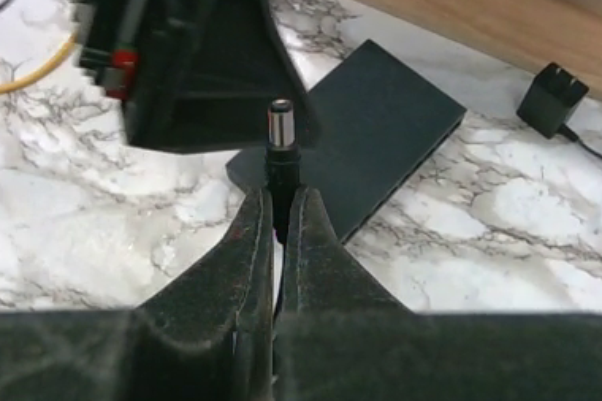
lens-to-small black adapter block distance: 45.3 cm
object width the small black adapter block: 3.5 cm
